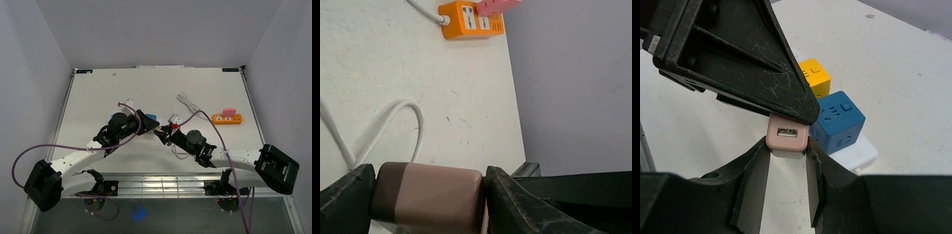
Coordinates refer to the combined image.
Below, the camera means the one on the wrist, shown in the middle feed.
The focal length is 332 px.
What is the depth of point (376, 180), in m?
0.143
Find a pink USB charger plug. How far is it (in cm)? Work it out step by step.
Position in the image: (430, 199)
Opposite edges: (373, 196), (486, 210)
Apparent size = sqrt((486 - 373)^2 + (210 - 196)^2) = 114 px
Real size: about 4.7 cm
Depth = focal length * real size / apparent size = 332 * 4.7 / 114 = 13.7 cm
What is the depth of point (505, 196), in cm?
10.6
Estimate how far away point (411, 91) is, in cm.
41.2
